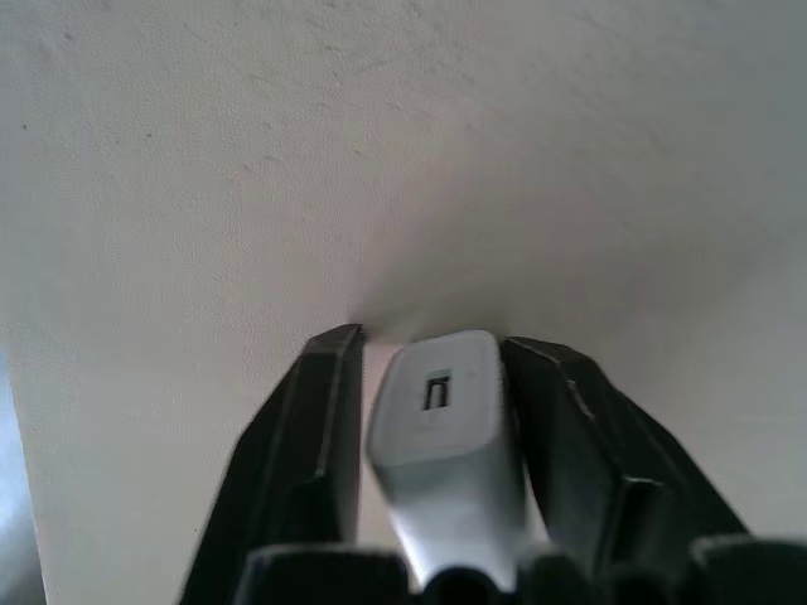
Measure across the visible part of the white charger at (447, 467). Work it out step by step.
Physical span ≈ 2.5 cm
Edge pixels: (378, 483), (521, 452)
Apparent span = √((521 - 378)² + (483 - 452)²) = 146 px
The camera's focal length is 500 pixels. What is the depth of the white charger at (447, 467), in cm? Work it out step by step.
Distance from the camera = focal length · physical span / apparent span = 500 · 2.5 / 146 = 8.6 cm
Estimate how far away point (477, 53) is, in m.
0.08
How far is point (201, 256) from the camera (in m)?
0.10
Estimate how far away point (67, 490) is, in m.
0.13
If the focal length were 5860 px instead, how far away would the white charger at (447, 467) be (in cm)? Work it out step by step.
Distance from the camera = focal length · physical span / apparent span = 5860 · 2.5 / 146 = 100.3 cm
